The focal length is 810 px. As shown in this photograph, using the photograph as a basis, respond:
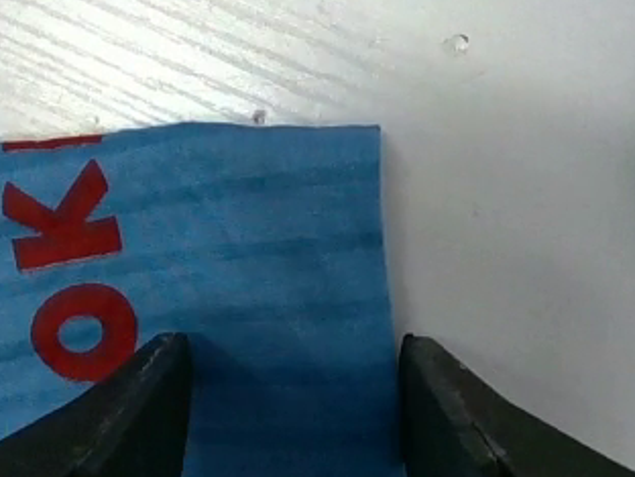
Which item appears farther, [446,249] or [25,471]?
[446,249]

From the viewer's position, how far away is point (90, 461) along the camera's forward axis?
85mm

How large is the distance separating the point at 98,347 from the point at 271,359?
33 mm

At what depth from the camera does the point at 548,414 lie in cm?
15.2

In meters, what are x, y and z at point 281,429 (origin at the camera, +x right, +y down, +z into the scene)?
(-0.007, 0.035, 0.148)

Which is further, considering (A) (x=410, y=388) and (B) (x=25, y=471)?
(A) (x=410, y=388)

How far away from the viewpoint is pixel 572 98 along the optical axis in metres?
0.147

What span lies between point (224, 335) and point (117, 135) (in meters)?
0.042

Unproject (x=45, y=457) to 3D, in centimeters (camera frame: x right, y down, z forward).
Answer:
(-3.0, 2.4, 8.6)

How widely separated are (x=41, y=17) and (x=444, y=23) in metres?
0.074

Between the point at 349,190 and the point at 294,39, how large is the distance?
1.15 inches

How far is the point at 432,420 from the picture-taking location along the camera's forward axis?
0.111 m

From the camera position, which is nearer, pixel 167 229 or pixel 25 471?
pixel 25 471

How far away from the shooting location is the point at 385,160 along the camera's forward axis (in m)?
0.148

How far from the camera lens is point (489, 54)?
0.146 metres

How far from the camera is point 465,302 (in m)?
0.150

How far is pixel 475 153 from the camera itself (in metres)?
0.148

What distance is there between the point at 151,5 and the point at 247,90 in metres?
0.024

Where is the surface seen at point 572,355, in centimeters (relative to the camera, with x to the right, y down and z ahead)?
(4.7, 2.2, 15.0)

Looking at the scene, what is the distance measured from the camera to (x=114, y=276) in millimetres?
148

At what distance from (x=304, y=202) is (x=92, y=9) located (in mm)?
53
